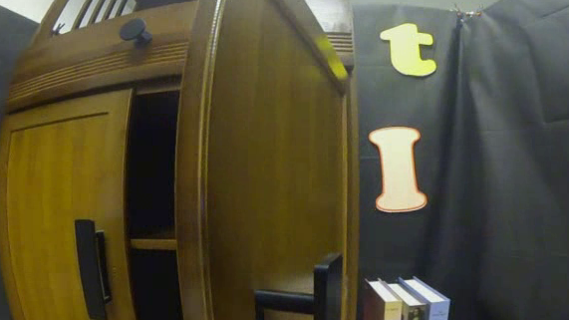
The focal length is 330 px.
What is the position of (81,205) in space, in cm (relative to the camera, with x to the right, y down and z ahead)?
(-27.4, 5.3, 36.5)

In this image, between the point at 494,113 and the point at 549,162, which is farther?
the point at 494,113

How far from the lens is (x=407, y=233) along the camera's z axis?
3.224 ft

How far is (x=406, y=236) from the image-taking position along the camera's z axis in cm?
98.2

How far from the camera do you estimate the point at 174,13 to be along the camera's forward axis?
41.5cm

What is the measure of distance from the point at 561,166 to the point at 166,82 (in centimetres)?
80.7

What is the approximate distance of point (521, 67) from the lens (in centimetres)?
70.2

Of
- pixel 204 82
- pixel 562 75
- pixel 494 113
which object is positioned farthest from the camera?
pixel 494 113

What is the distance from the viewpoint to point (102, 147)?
376 mm

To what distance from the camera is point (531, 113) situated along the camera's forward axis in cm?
65.5

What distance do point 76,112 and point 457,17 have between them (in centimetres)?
134.8

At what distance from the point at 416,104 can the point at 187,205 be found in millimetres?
1076

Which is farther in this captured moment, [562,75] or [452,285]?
[452,285]

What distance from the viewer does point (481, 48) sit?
90.0cm

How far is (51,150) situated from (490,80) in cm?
110.8

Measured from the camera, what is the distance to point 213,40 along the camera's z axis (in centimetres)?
14.6

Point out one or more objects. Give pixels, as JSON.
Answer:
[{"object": "door", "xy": [272, 187]}]

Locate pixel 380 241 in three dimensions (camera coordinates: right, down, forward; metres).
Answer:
(0.321, 0.304, 1.001)
